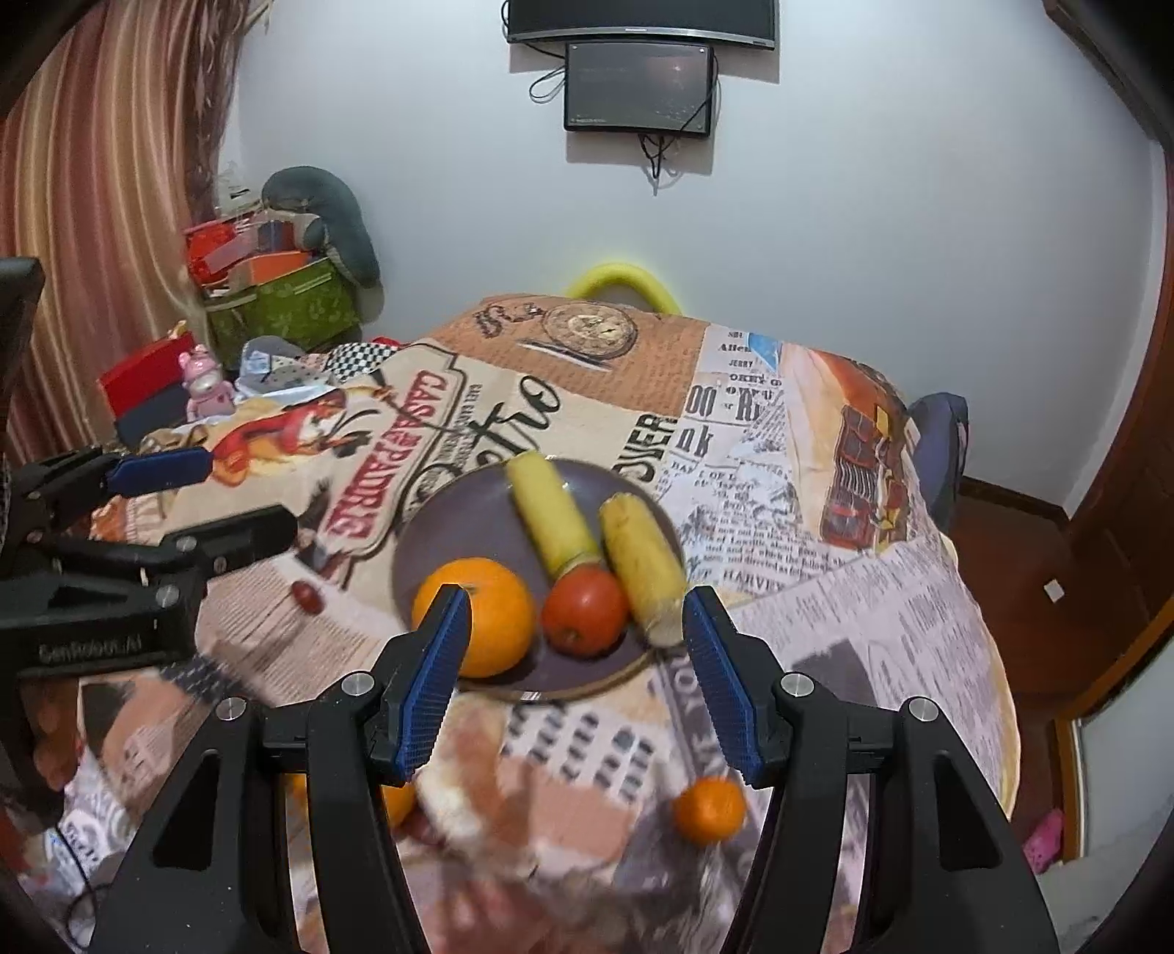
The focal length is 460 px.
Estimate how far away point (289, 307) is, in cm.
118.6
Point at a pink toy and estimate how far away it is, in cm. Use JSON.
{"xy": [205, 382], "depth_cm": 70.7}
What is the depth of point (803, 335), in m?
1.193
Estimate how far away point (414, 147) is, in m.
1.109
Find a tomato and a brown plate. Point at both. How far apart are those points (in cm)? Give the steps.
Tomato: at (585, 610), depth ~ 23.8 cm
Brown plate: at (470, 518), depth ~ 33.2 cm
Gap across the image ~ 9.3 cm
Depth gap = 33.2 - 23.8 = 9.4 cm
Distance = sqrt(gap across the image**2 + depth gap**2) = sqrt(9.3**2 + 9.4**2) = 13.2 cm
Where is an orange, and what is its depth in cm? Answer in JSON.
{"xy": [711, 809], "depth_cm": 17.2}
